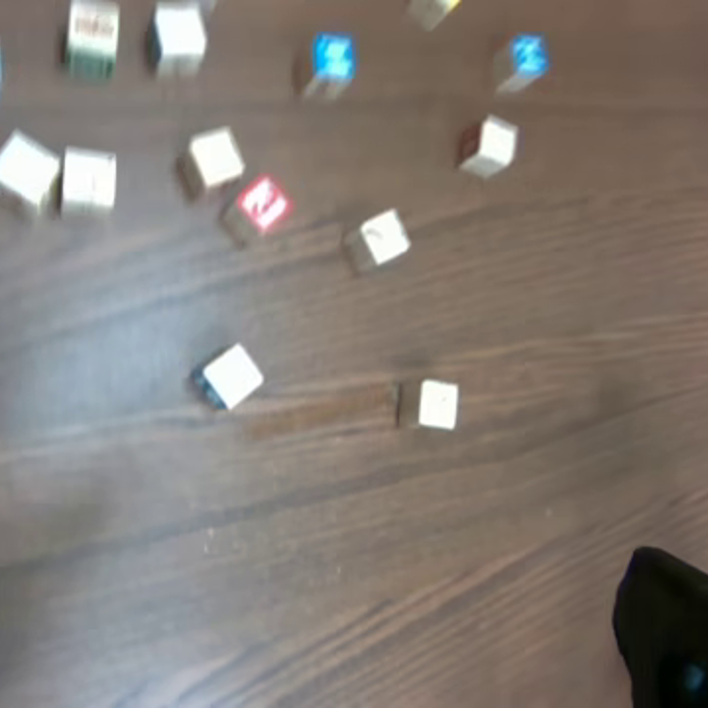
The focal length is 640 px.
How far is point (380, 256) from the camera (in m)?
0.461
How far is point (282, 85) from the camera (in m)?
0.482
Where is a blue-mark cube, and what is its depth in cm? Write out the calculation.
Position in the image: (524, 58)
Opposite edges: (496, 62), (547, 62)
Size in the image = 547 - 496 = 51 px
Real size ≈ 4.2 cm
Depth = focal length * real size / size in the image = 640 * 4.2 / 51 = 52.7 cm
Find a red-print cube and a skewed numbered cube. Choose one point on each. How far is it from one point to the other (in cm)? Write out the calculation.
Red-print cube: at (258, 209), depth ≈ 42.8 cm
Skewed numbered cube: at (227, 376), depth ≈ 40.8 cm
Difference across the image ≈ 11.3 cm
Depth difference = 42.8 - 40.8 = 2.0 cm
Distance = sqrt(difference across the image^2 + depth difference^2) = sqrt(11.3^2 + 2.0^2) = 11.5 cm
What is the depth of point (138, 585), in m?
0.401
